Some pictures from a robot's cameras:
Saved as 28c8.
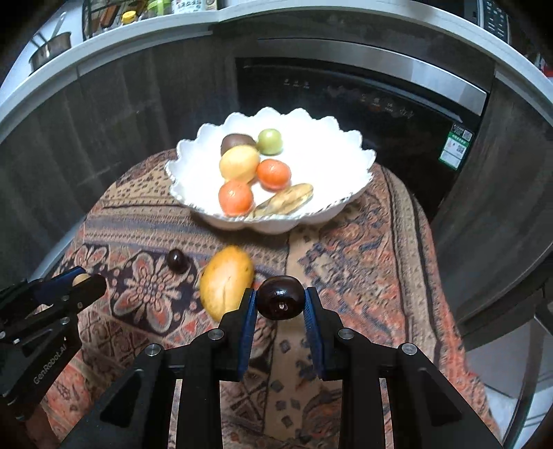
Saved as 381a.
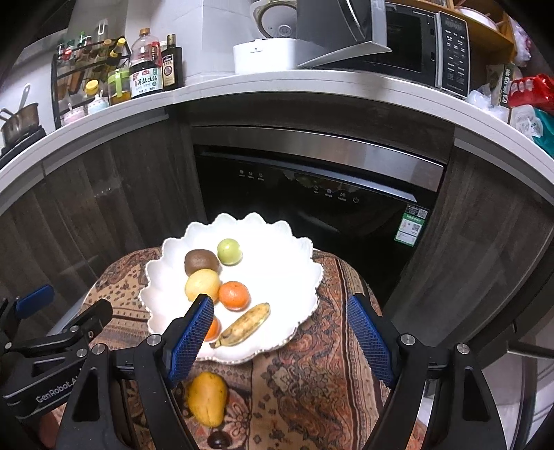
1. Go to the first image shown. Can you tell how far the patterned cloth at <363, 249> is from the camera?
around 24.1 cm
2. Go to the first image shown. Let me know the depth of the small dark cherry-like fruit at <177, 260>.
around 21.4 cm
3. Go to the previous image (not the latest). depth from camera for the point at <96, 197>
around 37.7 cm
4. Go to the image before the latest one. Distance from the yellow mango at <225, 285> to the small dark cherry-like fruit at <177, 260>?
around 7.2 cm
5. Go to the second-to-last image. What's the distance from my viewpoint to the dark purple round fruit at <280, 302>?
around 10.7 cm
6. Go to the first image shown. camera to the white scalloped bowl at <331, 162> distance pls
around 31.8 cm
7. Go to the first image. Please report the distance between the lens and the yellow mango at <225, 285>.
around 18.4 cm
